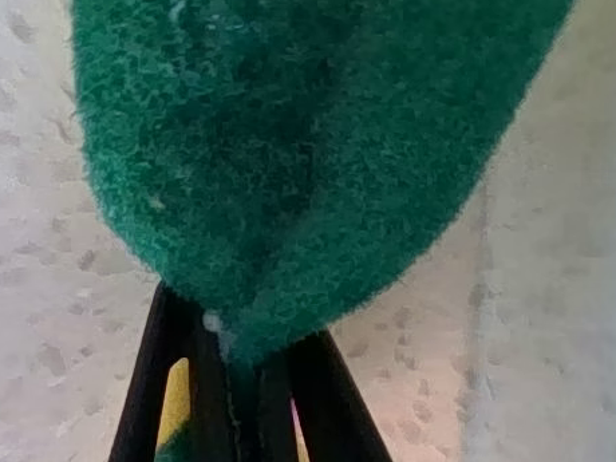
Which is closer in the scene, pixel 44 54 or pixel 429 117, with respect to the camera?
pixel 429 117

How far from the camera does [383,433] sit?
0.499ft

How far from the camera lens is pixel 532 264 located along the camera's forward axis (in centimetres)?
13.6

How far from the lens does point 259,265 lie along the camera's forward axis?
0.105 meters

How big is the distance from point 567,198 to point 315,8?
0.049m

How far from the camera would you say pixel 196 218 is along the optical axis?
10.3 centimetres

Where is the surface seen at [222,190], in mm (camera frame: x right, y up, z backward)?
(-10, 5, -104)

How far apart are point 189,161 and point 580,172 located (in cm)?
5.7

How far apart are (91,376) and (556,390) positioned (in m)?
0.071

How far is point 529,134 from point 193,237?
5.8 cm

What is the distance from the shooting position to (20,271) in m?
0.133

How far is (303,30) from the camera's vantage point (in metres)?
0.103

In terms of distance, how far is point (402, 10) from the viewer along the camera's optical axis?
10.4 centimetres

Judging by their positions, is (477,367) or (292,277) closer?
(292,277)

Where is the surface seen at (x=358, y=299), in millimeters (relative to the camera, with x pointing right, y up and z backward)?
(6, -8, -106)

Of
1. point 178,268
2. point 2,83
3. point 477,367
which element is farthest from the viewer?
point 477,367

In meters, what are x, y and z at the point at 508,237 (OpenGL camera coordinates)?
(0.030, -0.001, -0.141)

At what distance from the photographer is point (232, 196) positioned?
0.104 metres

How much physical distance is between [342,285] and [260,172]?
1.7 cm

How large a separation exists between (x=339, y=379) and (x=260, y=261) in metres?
0.017

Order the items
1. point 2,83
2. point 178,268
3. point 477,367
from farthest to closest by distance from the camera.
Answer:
point 477,367 > point 2,83 > point 178,268

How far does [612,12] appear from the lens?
5.01 inches

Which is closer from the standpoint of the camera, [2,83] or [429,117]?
[429,117]
